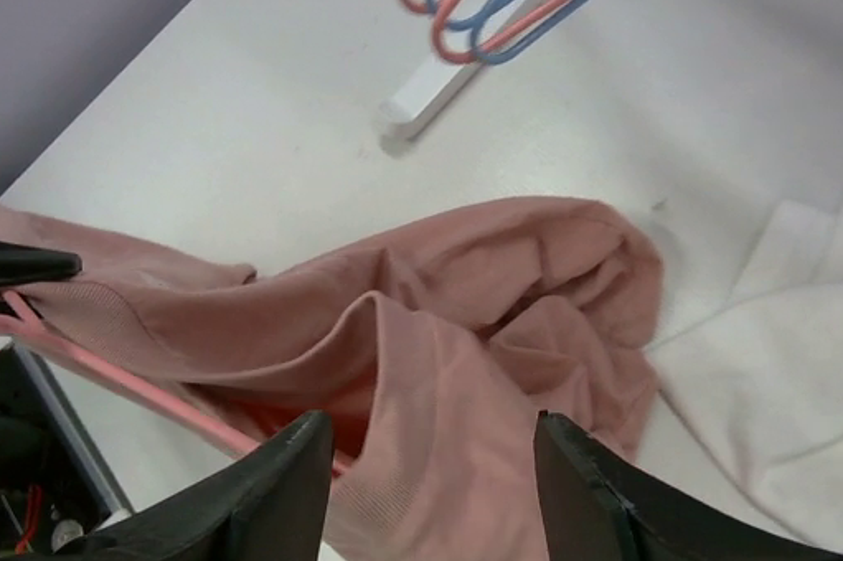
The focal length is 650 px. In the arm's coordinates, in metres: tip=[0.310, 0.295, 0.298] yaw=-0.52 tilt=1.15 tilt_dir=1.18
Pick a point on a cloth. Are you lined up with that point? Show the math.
Cloth: pixel (817, 386)
Going straight down, the gripper lands at: (558, 485)
Gap right in the image: about 0.154 m
Gap up in the image: about 0.053 m
Image right, in the arm's axes = (cos(yaw), sin(yaw)) = (cos(-0.52), sin(-0.52)) = (0.868, -0.497)
Image up, in the arm's axes = (-sin(yaw), cos(yaw)) = (0.497, 0.868)
Move = gap right * image right + gap up * image up = 0.154 * (0.868, -0.497) + 0.053 * (0.497, 0.868) = (0.160, -0.031) m
New position = tip + move = (0.310, 0.295) + (0.160, -0.031) = (0.470, 0.264) m
Length of the move = sqrt(0.160^2 + (-0.031)^2) = 0.163 m
Lined up (within 0.02 m)? 0.163 >= 0.02, so no
